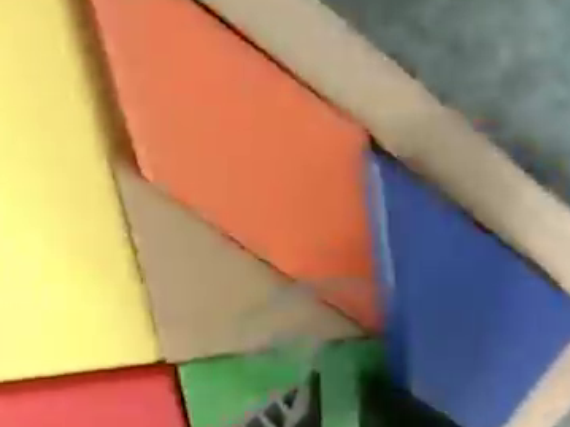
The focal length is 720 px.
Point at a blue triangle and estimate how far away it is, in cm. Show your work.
Position in the image: (480, 324)
Edges: (388, 355), (485, 230)
Size in the image = sqrt((485 - 388)^2 + (355 - 230)^2) = 158 px
Real size ≈ 2.6 cm
Depth = focal length * real size / size in the image = 720 * 2.6 / 158 = 11.8 cm
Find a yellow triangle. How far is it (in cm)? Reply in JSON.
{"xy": [13, 278], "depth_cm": 11.2}
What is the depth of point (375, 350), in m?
0.118
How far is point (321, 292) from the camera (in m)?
0.113
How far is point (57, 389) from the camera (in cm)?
11.8
